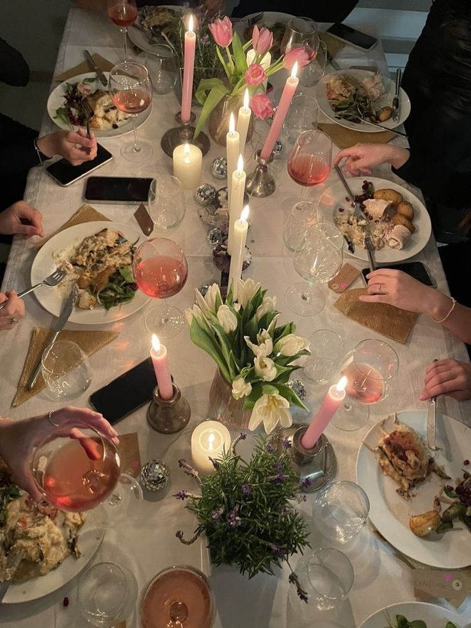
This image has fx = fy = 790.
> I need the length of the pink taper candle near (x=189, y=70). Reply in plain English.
close to 0.25 metres
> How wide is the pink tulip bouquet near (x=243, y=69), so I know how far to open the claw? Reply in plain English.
Around 0.28 metres, I'd say.
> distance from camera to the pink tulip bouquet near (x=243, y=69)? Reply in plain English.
It's 1.84 metres away.
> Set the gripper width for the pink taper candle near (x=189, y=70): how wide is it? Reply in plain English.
Around 0.02 metres, I'd say.
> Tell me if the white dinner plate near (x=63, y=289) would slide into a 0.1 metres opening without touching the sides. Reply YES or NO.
NO
